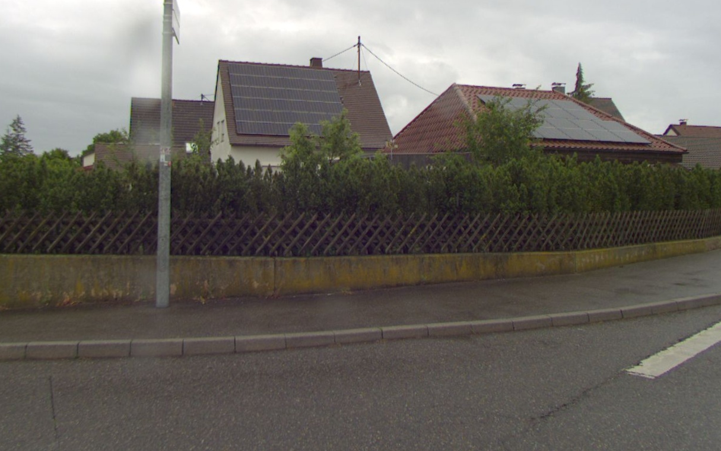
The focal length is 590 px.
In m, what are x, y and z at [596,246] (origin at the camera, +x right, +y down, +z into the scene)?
(3.89, 0.31, 10.48)

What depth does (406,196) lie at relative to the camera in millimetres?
9176

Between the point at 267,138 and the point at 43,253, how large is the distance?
2289 centimetres

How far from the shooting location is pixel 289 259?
25.7 feet

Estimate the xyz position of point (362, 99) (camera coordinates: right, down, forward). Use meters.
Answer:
(0.12, -7.06, 34.17)

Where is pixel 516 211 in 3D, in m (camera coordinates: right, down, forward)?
(2.36, -0.23, 9.44)

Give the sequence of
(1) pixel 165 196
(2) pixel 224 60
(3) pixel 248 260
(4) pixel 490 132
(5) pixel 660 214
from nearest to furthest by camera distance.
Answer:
(1) pixel 165 196 < (3) pixel 248 260 < (5) pixel 660 214 < (4) pixel 490 132 < (2) pixel 224 60

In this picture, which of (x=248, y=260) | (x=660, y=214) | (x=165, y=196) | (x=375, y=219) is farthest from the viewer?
(x=660, y=214)

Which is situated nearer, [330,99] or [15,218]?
[15,218]

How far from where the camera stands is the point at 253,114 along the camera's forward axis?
1198 inches

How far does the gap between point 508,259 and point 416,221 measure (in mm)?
1621

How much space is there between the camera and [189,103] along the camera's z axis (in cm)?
5153

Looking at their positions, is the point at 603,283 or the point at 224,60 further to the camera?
the point at 224,60

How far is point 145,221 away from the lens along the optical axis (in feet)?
24.7

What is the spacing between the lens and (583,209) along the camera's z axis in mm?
10784

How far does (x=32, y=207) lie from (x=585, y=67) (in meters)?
45.8

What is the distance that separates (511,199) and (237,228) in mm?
4275

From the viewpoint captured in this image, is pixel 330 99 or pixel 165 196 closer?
pixel 165 196

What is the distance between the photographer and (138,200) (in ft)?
25.8

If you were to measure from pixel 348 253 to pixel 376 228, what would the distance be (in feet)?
1.73

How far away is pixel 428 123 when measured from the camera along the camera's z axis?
904 inches

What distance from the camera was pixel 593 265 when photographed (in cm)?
1018

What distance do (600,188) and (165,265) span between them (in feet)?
25.7
